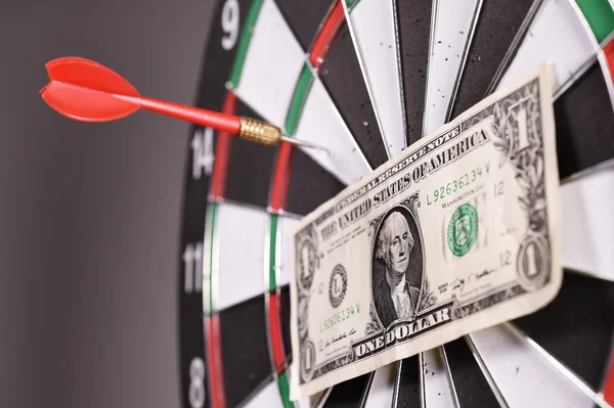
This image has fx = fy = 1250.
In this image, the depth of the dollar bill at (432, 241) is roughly 45.0 cm.
